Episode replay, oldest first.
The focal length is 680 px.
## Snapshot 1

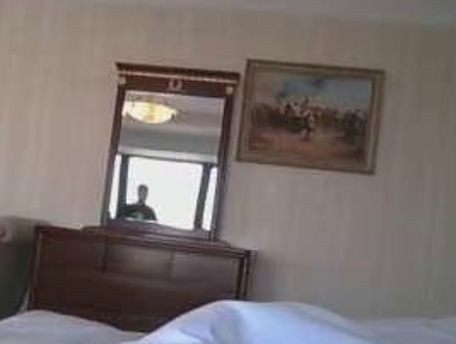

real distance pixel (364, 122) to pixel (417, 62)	0.44 m
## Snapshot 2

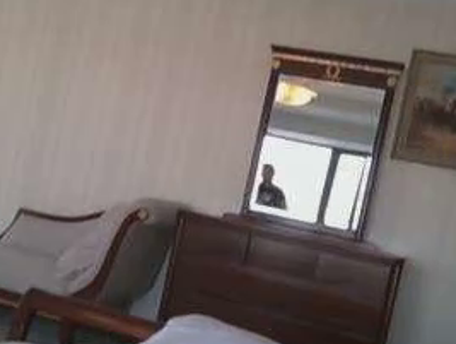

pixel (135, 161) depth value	3.95 m
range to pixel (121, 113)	3.99 m
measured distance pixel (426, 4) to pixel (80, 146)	2.10 m
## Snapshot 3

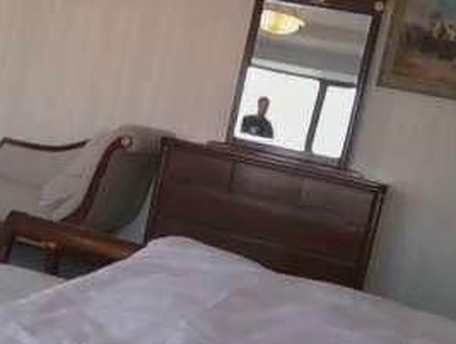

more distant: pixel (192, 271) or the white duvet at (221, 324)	pixel (192, 271)
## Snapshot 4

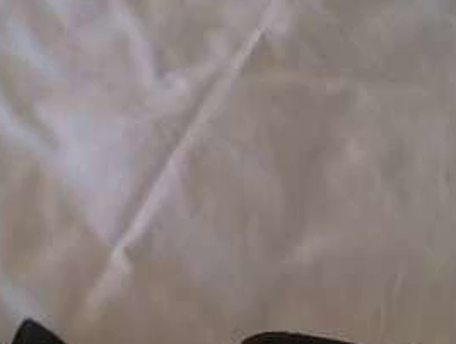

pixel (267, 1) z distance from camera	0.67 m
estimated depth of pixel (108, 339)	0.31 m
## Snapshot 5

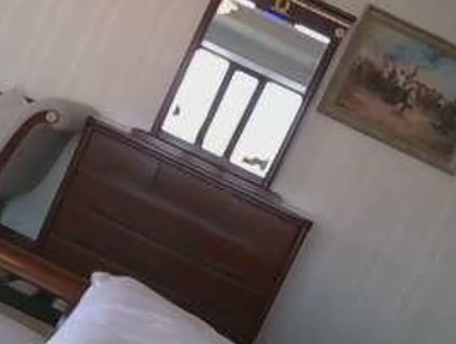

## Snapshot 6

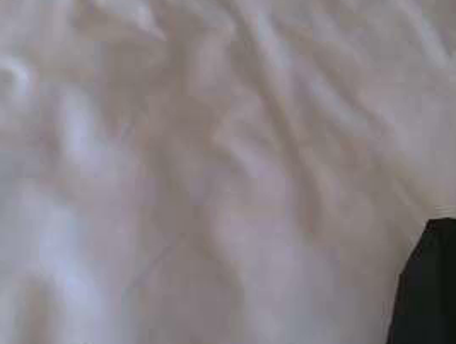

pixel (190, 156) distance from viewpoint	0.32 m
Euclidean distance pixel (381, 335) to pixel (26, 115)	0.18 m
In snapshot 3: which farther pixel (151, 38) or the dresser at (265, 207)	pixel (151, 38)
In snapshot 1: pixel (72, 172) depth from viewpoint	3.92 m
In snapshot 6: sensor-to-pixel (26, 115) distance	0.30 m
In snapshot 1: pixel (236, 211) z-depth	3.82 m
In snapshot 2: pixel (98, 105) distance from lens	4.03 m
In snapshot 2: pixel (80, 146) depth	4.04 m
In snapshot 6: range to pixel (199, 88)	0.37 m
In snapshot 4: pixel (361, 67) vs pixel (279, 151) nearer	pixel (279, 151)
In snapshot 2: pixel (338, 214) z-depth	3.63 m
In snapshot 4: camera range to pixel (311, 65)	0.62 m
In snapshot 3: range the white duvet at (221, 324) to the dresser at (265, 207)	2.13 m
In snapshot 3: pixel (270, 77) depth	3.70 m
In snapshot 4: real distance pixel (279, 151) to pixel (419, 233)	0.13 m
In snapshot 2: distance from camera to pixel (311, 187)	3.67 m
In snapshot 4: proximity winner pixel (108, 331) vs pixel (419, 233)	pixel (108, 331)
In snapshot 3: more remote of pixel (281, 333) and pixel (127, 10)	pixel (127, 10)
